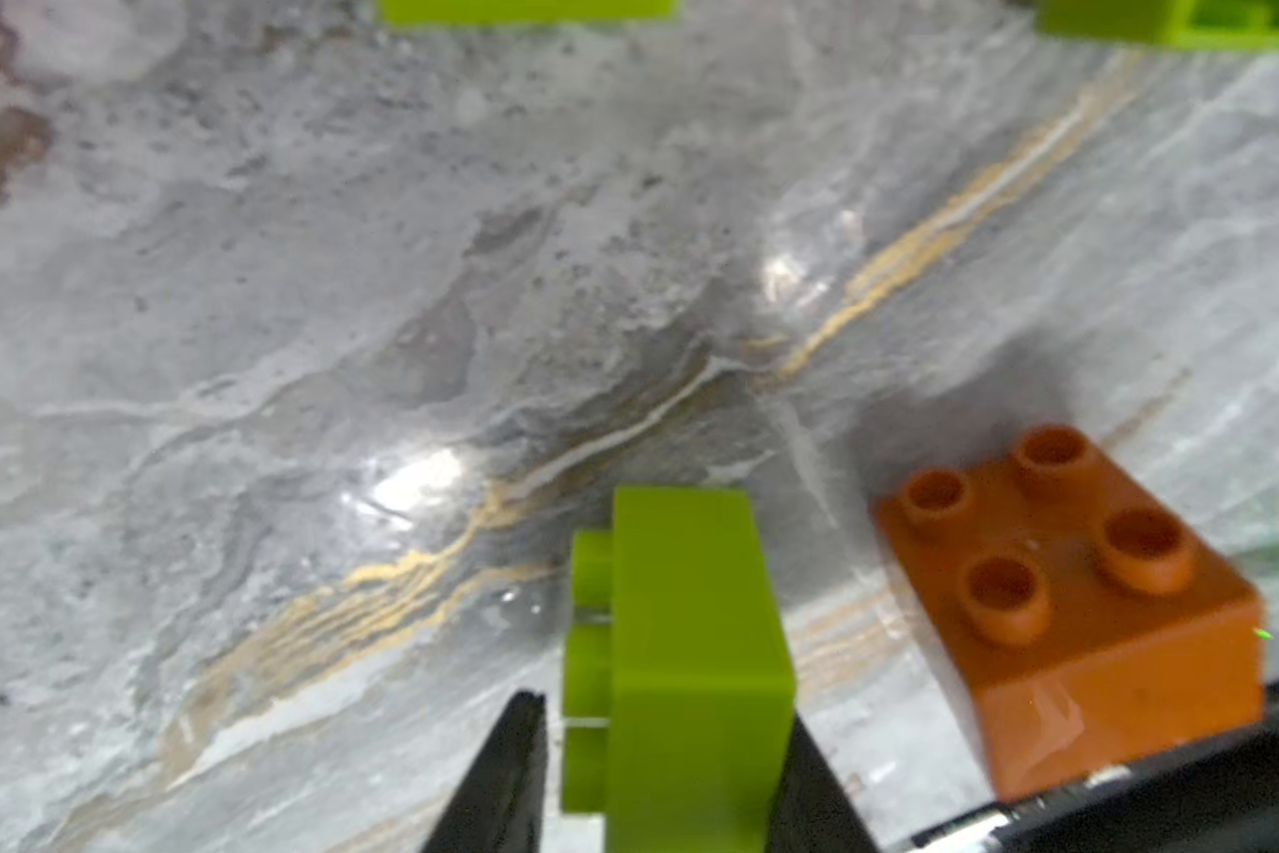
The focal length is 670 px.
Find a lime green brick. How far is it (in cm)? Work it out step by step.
Location: (680, 683)
Edges: (564, 677), (795, 683)
Size in pixels = √((795 − 564)² + (683 − 677)²) = 231 px
True size ≈ 2.6 cm
Distance from the camera = focal length × true size / size in pixels = 670 × 2.6 / 231 = 7.5 cm
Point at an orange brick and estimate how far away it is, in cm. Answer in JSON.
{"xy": [1093, 617], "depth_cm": 7.4}
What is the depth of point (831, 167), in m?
0.08
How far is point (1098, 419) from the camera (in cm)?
9.7
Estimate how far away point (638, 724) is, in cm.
7.2
